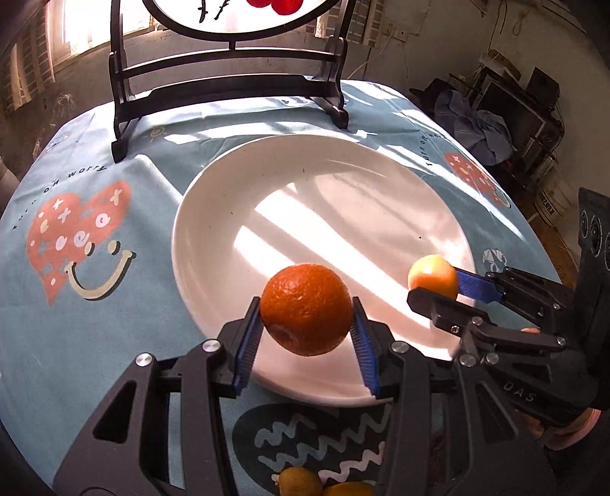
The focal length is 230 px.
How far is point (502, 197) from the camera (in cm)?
32.6
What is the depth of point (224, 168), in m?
0.194
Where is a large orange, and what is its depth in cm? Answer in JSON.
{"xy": [305, 302], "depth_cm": 9.5}
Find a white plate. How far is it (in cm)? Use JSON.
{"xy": [278, 202], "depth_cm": 21.0}
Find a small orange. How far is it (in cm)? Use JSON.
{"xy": [431, 272], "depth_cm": 13.2}
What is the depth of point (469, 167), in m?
0.335
